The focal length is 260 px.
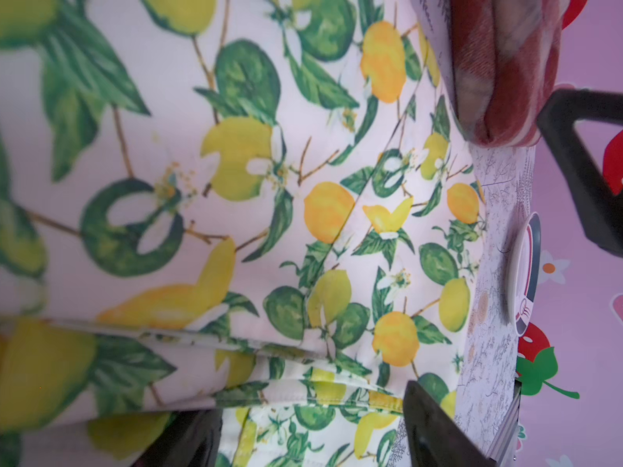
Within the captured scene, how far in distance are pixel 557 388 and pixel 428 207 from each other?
24.82 inches

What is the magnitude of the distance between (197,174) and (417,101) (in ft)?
0.315

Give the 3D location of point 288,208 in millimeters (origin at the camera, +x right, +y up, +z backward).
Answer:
(-8, 7, -88)

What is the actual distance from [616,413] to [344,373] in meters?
0.662

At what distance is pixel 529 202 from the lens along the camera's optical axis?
1.506 ft

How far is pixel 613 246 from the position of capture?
0.419 feet

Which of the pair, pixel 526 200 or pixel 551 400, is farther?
pixel 551 400

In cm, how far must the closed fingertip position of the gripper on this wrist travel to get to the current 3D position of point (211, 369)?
3.8

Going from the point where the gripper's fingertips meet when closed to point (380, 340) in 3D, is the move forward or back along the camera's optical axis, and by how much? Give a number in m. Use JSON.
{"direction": "forward", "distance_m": 0.029}

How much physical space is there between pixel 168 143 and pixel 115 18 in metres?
0.023

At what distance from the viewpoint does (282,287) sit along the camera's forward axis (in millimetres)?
89

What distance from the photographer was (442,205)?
5.68 inches

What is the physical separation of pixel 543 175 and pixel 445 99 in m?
0.525

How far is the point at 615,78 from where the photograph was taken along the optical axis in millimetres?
429

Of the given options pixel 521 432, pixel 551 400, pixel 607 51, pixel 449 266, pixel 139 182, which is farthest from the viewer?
pixel 521 432

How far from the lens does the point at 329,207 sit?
9.8 cm

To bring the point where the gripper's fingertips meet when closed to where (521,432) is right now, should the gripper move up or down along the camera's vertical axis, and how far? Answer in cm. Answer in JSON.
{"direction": "down", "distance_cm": 35.1}

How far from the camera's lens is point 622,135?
0.423 metres

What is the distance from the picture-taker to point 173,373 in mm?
68

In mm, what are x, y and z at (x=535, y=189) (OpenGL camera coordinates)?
(436, 78, -506)

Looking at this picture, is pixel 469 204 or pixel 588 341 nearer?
pixel 469 204

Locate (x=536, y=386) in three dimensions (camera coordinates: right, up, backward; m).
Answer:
(0.466, -0.295, -0.519)

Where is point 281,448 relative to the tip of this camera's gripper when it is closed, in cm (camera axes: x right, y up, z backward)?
(-1.2, -2.6, -0.9)

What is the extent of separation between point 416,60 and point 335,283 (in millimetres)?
91

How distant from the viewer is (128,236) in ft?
0.201

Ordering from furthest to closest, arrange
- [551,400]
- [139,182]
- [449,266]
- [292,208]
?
[551,400]
[449,266]
[292,208]
[139,182]

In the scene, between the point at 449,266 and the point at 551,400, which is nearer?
the point at 449,266
